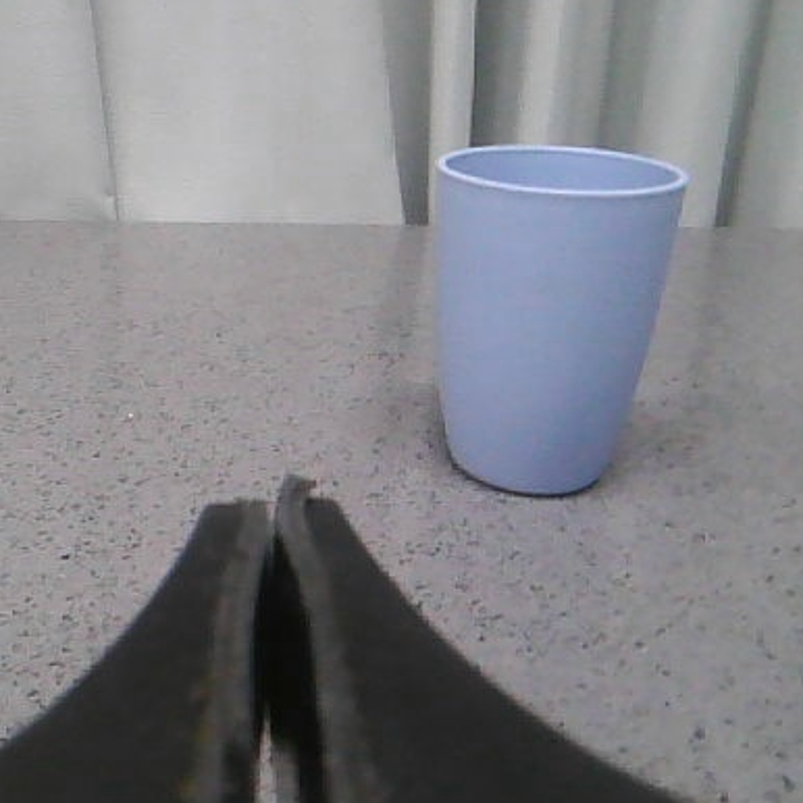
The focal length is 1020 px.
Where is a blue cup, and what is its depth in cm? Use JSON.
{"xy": [554, 236], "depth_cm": 29.7}
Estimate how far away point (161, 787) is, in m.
0.064
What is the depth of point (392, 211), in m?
0.693
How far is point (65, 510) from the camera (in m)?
0.326
